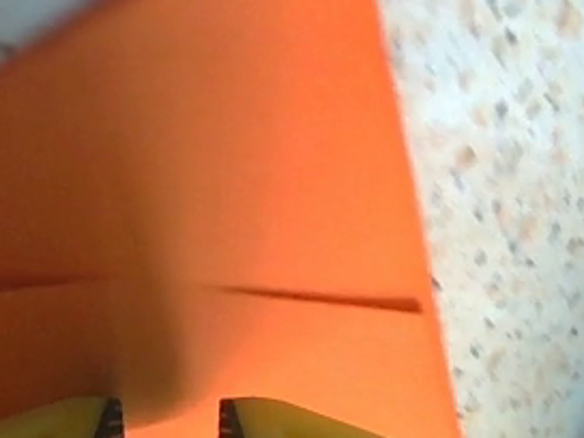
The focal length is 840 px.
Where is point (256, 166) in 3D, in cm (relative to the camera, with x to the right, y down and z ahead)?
(-0.4, -0.6, 9.2)

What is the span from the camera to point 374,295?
0.118 meters

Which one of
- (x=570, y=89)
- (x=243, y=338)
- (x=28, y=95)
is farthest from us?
(x=570, y=89)

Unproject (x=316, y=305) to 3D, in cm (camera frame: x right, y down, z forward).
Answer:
(0.3, 1.1, 10.9)

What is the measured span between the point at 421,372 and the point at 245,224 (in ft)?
0.175

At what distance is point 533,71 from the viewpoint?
127 millimetres

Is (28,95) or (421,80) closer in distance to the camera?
(28,95)

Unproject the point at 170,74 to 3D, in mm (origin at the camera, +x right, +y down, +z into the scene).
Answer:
(-12, -14, 80)

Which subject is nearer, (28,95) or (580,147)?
(28,95)

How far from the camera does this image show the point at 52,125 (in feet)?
0.240

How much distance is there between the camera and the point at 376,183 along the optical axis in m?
0.108

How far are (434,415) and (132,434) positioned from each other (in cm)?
6.3

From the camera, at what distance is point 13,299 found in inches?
2.99

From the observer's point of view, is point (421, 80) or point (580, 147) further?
point (580, 147)

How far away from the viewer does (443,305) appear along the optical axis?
134 millimetres

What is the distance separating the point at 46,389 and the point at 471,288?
0.075 metres

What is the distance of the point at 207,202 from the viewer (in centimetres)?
8.9

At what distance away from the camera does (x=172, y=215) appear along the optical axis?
3.38 inches

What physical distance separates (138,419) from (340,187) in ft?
0.118

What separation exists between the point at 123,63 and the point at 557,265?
0.101m

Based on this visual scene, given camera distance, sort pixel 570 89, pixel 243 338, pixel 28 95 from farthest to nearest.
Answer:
pixel 570 89 → pixel 243 338 → pixel 28 95

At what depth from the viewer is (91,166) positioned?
0.077 meters
